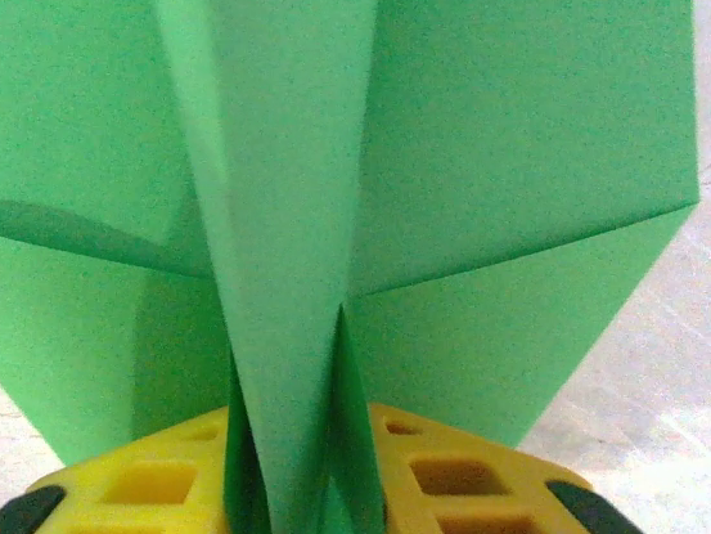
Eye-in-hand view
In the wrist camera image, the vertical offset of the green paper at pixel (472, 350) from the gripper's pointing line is 1.8 centimetres up.
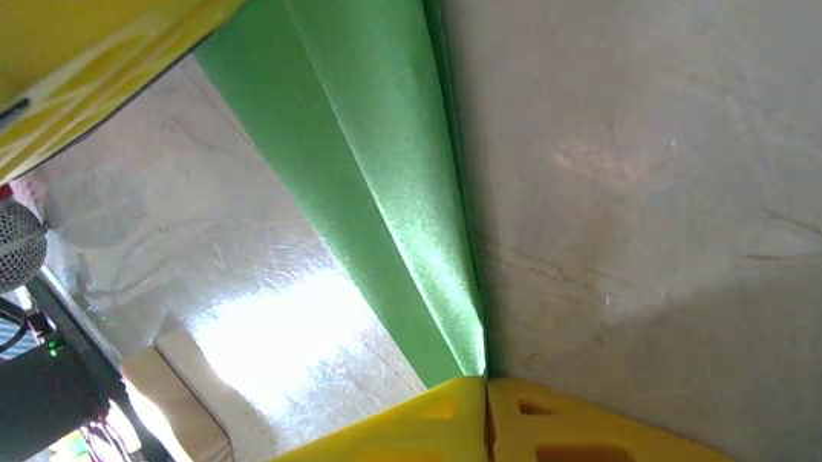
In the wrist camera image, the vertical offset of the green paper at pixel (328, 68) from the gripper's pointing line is 5.0 centimetres up.
